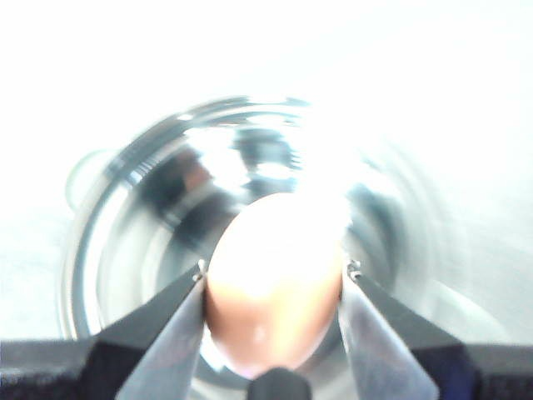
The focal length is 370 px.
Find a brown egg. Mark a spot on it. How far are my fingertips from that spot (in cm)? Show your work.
Where the fingertips would meet: at (272, 271), depth ≈ 13.4 cm
Brown egg: at (272, 292), depth ≈ 10.4 cm
Ahead = object depth - fingertip depth = 10.4 - 13.4 = -3.0 cm
Right of the fingertips ≈ 0.0 cm
Down from the fingertips ≈ 0.0 cm
Straight-line distance = √(ahead² + right² + down²) = √((-3.0)² + 0.0² + 0.0²) = 3.0 cm
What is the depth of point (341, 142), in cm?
26.6
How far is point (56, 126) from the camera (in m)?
0.42
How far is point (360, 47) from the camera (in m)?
0.44
